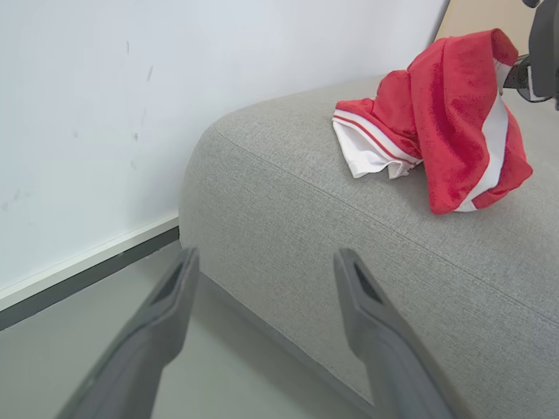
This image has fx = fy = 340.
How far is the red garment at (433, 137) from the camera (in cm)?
36.3
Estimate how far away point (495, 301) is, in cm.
31.1
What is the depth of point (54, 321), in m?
0.534
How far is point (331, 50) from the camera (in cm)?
80.0
